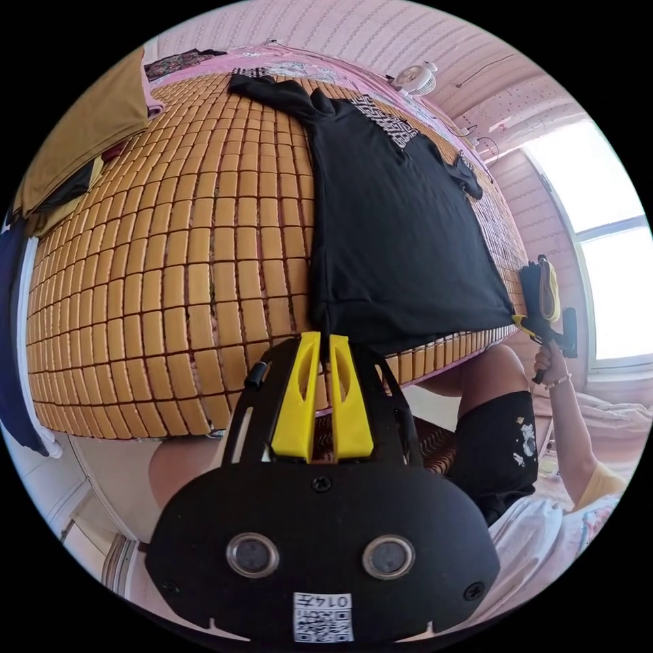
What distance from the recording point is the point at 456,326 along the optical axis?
252mm

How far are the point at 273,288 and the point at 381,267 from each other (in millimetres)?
125

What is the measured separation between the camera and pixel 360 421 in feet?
0.227

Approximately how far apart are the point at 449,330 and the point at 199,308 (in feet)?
0.999

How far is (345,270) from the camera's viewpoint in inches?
7.50

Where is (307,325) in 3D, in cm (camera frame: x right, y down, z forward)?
(-1.9, -0.7, 17.6)

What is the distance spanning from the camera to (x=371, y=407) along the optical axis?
0.075 metres

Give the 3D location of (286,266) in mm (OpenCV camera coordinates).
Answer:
(-39, -64, 174)

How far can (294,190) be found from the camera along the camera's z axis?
18.0 centimetres

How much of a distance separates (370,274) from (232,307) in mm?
144

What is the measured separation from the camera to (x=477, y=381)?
1.155ft

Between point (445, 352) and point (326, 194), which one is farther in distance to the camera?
point (445, 352)

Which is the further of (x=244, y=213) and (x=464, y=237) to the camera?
(x=464, y=237)

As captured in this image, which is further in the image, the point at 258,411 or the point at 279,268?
the point at 279,268

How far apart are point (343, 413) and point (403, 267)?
0.209 m

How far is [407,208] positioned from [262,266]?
9.40 inches

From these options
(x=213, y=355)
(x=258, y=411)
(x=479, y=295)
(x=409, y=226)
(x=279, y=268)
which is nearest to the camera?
(x=258, y=411)

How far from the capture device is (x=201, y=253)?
0.141m

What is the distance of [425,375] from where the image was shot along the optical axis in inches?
9.16

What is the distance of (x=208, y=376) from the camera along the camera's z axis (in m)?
0.138

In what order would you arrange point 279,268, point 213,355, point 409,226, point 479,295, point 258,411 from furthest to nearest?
point 479,295, point 409,226, point 279,268, point 213,355, point 258,411

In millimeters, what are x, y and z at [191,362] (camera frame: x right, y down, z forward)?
(-113, 24, 133)

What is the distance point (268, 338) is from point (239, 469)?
0.403ft
